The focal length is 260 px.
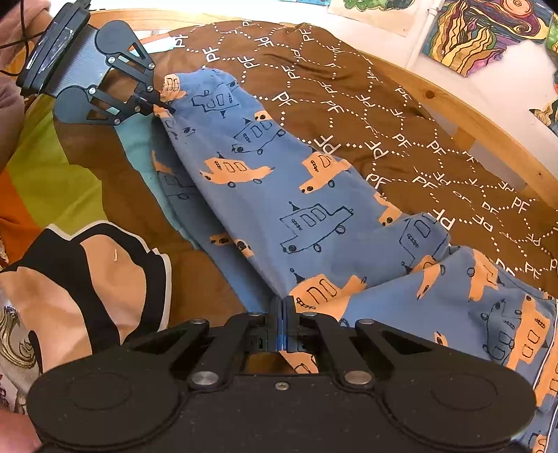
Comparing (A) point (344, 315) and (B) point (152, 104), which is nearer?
(A) point (344, 315)

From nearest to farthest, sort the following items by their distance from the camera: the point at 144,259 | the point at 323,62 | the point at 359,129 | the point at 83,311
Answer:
the point at 83,311 → the point at 144,259 → the point at 359,129 → the point at 323,62

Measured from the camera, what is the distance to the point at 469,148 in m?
0.406

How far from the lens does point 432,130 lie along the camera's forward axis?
15.85 inches

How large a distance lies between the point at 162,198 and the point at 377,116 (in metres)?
0.380

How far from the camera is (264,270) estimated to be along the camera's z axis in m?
0.188

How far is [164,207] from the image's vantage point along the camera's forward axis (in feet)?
0.755

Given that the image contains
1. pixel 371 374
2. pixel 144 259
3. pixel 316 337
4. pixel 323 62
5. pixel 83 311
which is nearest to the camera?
pixel 371 374

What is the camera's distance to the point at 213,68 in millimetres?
339

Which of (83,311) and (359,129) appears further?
(359,129)

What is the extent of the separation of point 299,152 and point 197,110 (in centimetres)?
14.7

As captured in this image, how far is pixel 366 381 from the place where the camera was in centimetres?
5.3

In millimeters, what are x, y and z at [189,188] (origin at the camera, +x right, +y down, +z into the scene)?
(-93, -52, 245)

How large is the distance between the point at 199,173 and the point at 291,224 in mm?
105

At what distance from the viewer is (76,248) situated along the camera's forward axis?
14.0cm

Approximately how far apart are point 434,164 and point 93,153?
1.650 ft

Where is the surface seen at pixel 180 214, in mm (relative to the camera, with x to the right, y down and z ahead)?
(-92, -24, 223)

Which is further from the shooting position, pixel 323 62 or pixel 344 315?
pixel 323 62

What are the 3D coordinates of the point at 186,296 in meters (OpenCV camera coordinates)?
(-0.065, 0.038, 0.167)

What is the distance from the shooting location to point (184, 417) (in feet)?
0.134

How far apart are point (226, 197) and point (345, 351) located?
0.197m

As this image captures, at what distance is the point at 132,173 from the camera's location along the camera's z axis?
0.242 metres

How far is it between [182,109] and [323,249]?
0.817 feet
